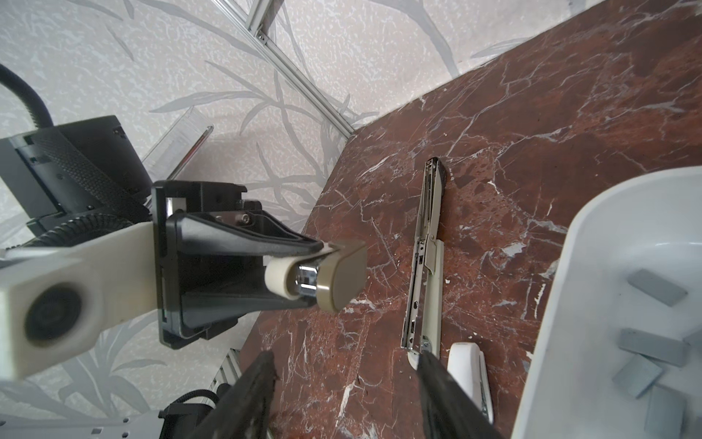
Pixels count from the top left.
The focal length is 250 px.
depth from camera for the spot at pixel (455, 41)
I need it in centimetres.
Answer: Looks like 50.8 cm.
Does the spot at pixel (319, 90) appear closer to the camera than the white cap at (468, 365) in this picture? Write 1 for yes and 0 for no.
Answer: 0
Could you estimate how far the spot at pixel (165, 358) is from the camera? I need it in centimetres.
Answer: Maybe 60.2 cm.
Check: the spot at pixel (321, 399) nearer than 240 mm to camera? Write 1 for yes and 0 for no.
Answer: 0
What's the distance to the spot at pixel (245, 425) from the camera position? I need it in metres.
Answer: About 0.068 m from the camera.
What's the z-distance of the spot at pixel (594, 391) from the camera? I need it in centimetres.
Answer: Close to 17.5 cm.
